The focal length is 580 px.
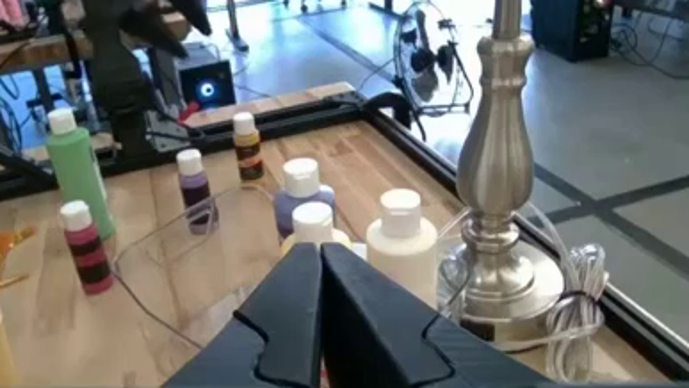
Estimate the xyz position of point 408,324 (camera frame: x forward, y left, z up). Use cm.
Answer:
(7.5, -0.8, -1.6)

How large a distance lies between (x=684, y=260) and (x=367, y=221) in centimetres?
158.3

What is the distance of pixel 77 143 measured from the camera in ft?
2.008

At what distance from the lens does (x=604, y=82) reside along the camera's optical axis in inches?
125.16

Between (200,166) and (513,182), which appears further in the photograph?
(200,166)

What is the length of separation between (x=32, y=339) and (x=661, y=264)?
1843mm

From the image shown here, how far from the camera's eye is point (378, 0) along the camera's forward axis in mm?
4652

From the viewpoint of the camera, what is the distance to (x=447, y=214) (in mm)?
681

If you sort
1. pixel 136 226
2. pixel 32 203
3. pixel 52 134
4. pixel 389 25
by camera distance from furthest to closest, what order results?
pixel 389 25 → pixel 32 203 → pixel 136 226 → pixel 52 134

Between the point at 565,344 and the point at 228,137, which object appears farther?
the point at 228,137

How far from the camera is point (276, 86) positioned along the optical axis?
10.334 ft

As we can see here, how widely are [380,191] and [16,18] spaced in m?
1.597

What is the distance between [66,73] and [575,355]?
5.223 feet

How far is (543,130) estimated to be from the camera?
2.735 meters

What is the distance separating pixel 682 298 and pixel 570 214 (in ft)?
1.559

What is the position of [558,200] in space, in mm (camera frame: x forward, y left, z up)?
(2225, -770, -21)

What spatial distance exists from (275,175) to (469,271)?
360mm

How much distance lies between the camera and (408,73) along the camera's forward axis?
2.648 m

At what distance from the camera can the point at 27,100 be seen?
2.060 meters

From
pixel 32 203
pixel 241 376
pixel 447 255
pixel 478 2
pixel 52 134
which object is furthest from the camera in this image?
pixel 478 2

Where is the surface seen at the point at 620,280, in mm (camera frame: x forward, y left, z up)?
(1827, -807, -254)

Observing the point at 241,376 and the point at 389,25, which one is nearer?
the point at 241,376

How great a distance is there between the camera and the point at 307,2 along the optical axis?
4.930 meters
